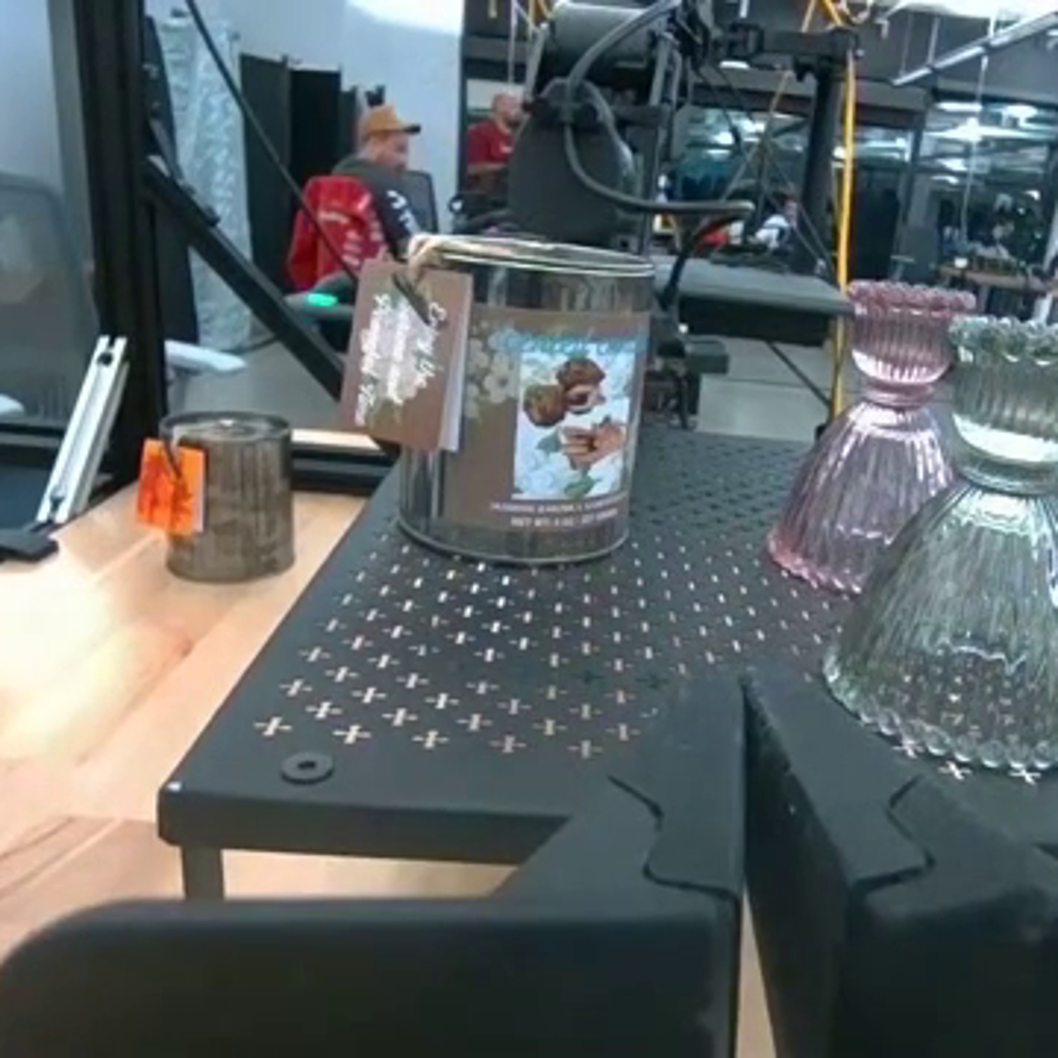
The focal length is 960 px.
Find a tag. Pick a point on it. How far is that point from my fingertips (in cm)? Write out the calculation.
Where the fingertips would meet: at (739, 699), depth ≈ 10.9 cm
Tag: at (168, 486), depth ≈ 55.1 cm
Ahead = object depth - fingertip depth = 55.1 - 10.9 = 44.2 cm
Right of the fingertips ≈ -28.8 cm
Down from the fingertips ≈ -4.8 cm
Distance = √(ahead² + right² + down²) = √(44.2² + (-28.8)² + (-4.8)²) = 53.0 cm
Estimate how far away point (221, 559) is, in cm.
57.3
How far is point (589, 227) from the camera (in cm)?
49.8
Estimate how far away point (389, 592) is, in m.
0.26
